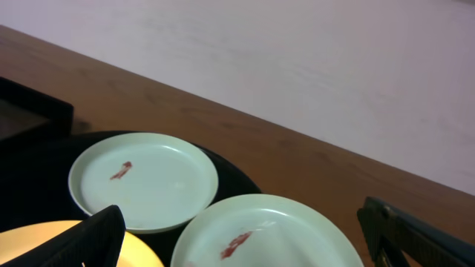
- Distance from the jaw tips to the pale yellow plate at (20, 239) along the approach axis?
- 7.6 cm
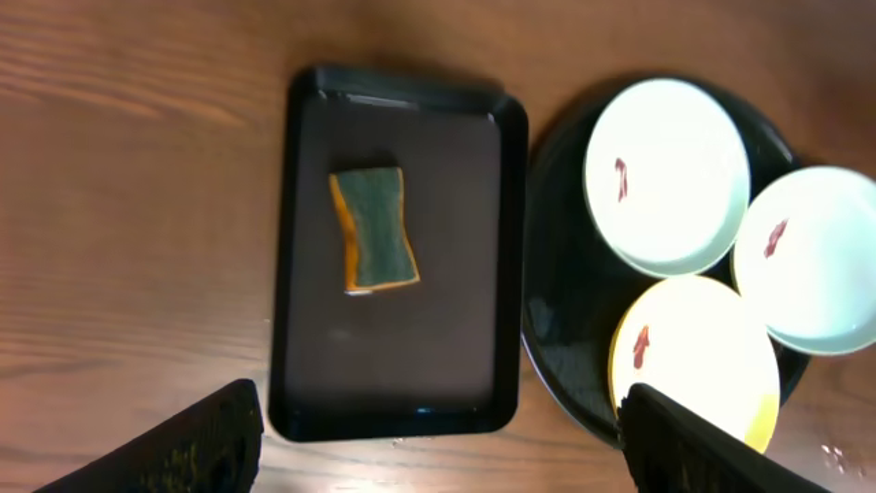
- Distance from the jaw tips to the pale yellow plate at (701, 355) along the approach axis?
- 26.6 cm
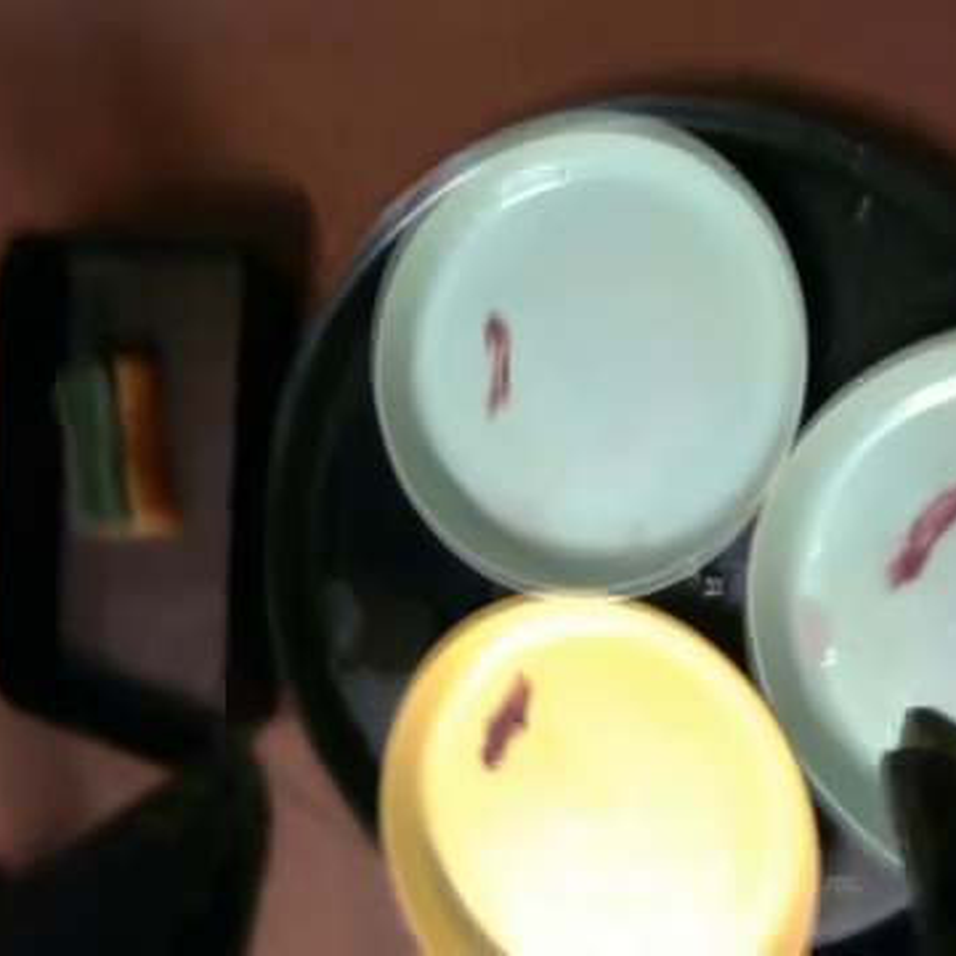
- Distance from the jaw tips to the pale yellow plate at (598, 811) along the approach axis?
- 19.3 cm
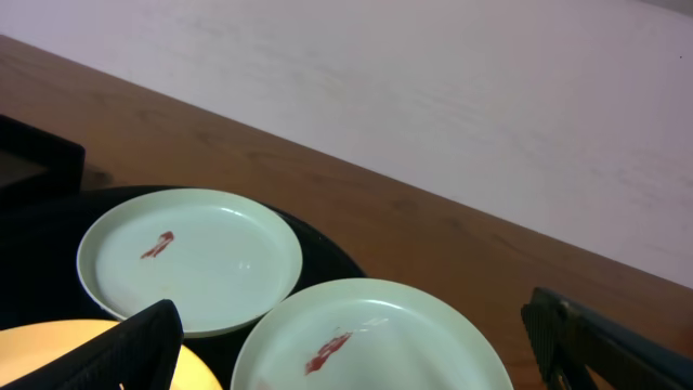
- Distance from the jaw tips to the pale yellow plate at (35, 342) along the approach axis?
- 8.0 cm
